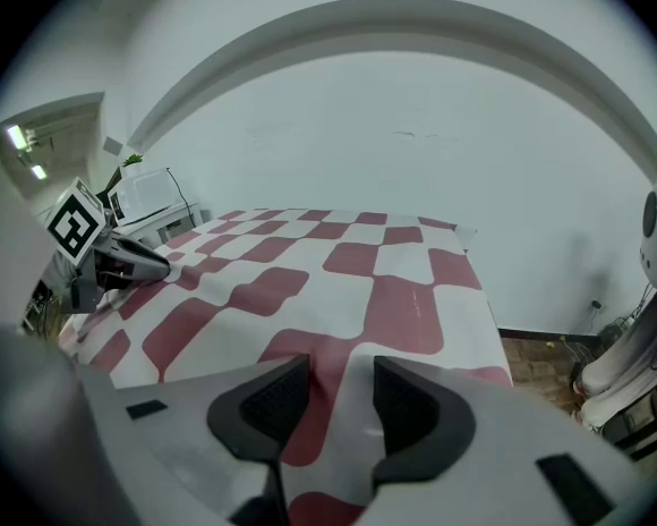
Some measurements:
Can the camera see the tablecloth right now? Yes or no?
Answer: yes
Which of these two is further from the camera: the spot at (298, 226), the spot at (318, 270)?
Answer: the spot at (298, 226)
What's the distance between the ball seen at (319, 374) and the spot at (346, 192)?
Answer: not in this picture
